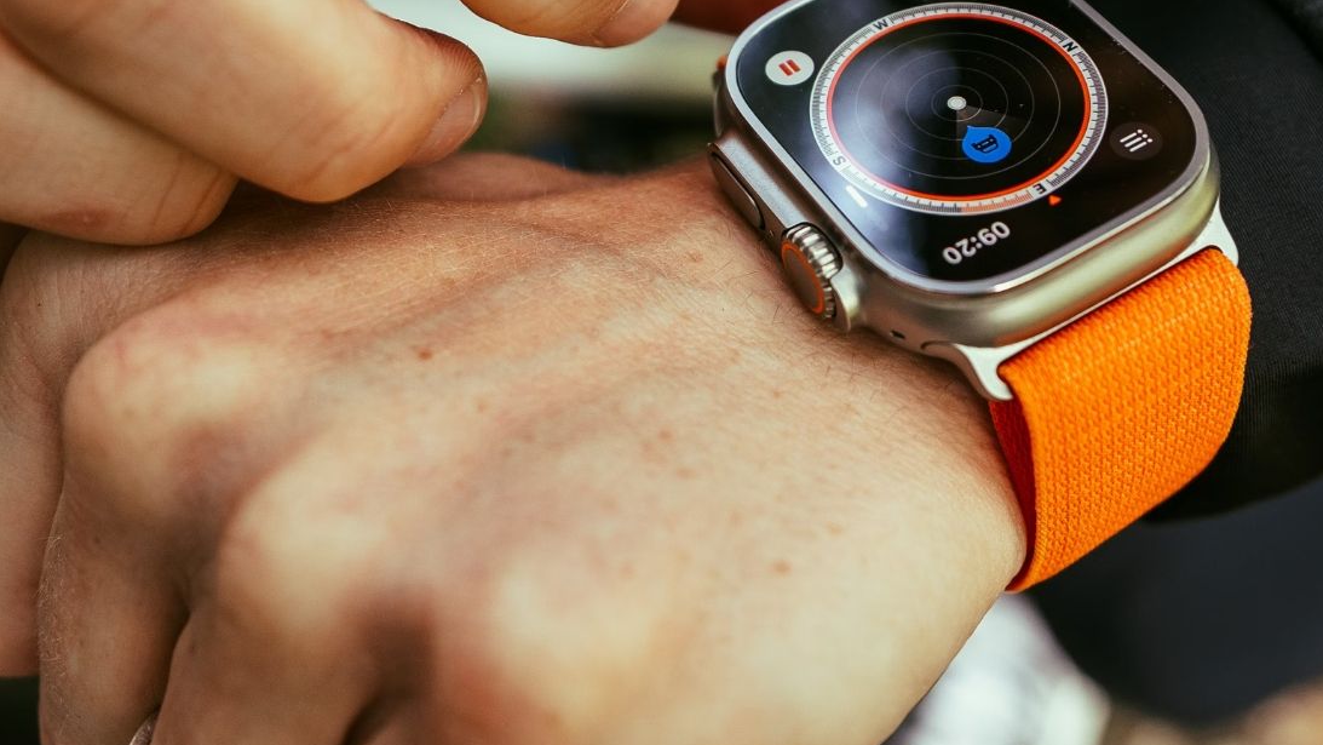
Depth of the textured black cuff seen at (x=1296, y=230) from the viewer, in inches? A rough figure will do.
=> Its depth is about 9in.
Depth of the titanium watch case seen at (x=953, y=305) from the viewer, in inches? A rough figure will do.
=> Its depth is about 8in.
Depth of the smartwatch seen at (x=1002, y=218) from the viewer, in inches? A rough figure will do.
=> Its depth is about 9in.
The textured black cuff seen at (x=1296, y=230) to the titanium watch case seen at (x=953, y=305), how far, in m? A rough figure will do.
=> About 0.05m, straight-line.
